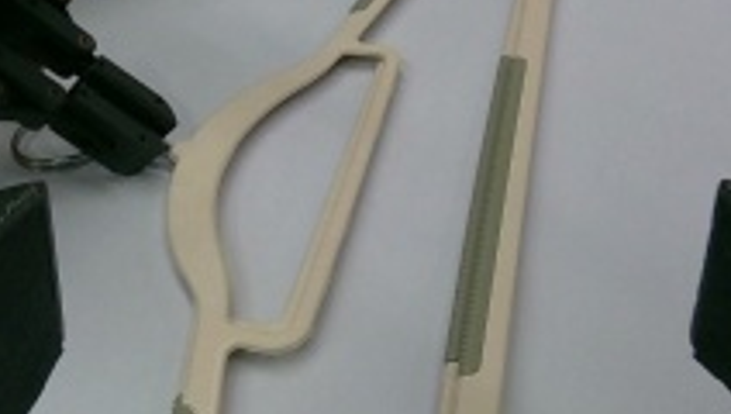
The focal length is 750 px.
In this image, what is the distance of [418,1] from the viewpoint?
0.355 metres

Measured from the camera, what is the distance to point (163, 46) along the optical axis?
347mm

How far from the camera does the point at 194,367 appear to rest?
0.224m

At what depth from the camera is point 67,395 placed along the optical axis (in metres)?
0.222

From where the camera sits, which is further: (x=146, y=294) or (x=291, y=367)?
(x=146, y=294)

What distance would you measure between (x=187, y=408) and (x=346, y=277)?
65mm

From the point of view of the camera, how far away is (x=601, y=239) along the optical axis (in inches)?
9.78

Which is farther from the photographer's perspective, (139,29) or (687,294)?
(139,29)

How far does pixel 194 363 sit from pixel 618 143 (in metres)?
0.168

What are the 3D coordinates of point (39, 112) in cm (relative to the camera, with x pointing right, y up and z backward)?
(-11.8, 3.4, -26.1)

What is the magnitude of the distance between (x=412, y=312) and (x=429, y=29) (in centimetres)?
15.3

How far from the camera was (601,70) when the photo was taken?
1.011 ft

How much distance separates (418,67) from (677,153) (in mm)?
107

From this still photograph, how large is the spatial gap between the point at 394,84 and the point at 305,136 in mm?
46

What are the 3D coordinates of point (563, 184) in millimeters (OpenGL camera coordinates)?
(68, 8, -266)

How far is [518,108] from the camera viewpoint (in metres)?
0.292

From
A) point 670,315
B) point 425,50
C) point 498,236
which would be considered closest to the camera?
point 670,315

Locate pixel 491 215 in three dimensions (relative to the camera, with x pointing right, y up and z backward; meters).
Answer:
(0.042, -0.003, -0.256)

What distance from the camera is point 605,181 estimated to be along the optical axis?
266 millimetres

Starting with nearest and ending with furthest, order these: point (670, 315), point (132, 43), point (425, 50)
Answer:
point (670, 315) → point (425, 50) → point (132, 43)

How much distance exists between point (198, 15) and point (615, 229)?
0.736 feet

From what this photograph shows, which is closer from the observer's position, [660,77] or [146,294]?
[146,294]

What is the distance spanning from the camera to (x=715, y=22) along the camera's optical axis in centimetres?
32.3
